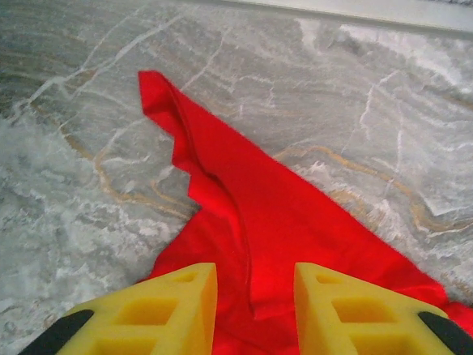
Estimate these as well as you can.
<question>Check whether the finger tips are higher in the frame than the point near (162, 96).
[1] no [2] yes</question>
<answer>1</answer>
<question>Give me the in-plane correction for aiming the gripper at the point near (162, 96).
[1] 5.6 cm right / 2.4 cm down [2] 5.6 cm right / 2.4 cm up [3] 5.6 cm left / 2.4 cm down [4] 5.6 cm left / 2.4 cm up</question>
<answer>4</answer>
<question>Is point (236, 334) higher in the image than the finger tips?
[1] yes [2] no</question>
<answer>2</answer>
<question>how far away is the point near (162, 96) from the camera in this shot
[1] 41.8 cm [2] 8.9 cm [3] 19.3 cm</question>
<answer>3</answer>
